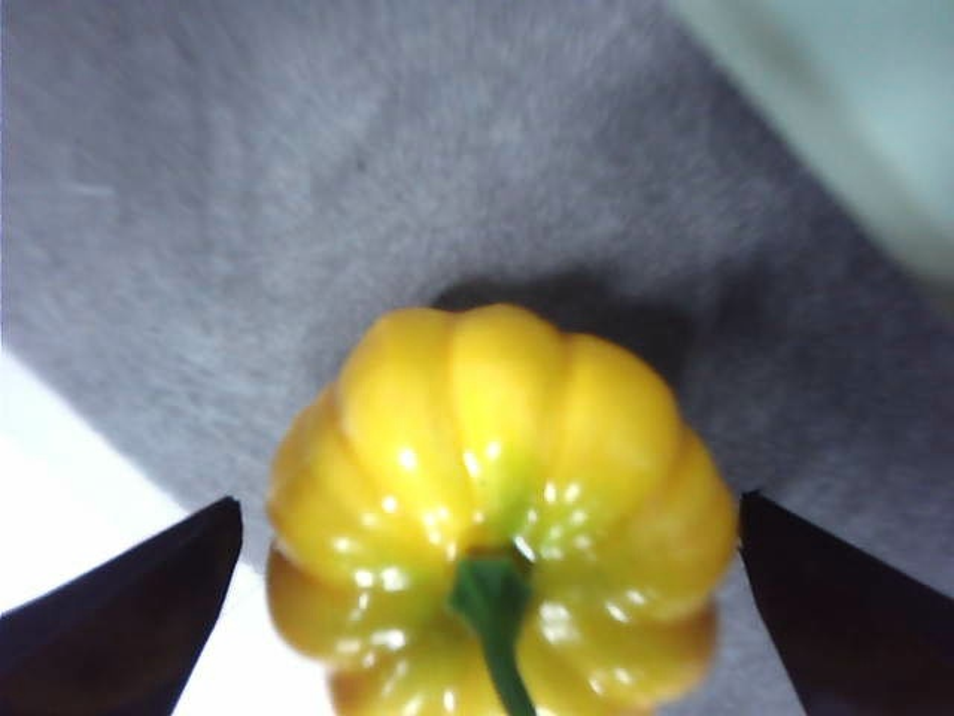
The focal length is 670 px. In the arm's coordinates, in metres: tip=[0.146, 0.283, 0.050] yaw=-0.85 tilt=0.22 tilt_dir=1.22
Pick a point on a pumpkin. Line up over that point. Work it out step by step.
Pumpkin: at (500, 500)
Going straight down, the gripper lands at: (494, 517)
Error right in the image ≈ 0.003 m
Error up in the image ≈ 0.014 m
Image right, in the arm's axes = (cos(yaw), sin(yaw)) = (cos(-0.85), sin(-0.85)) = (0.660, -0.751)
Image up, in the arm's axes = (-sin(yaw), cos(yaw)) = (0.751, 0.660)
Move = error right · image right + error up · image up = 0.003 · (0.660, -0.751) + 0.014 · (0.751, 0.660) = (0.012, 0.007) m
New position = tip + move = (0.146, 0.283) + (0.012, 0.007) = (0.158, 0.290) m
Length of the move = √(0.012² + 0.007²) = 0.014 m
Lined up to begin with (within 0.02 m)? 0.014 < 0.02, so yes
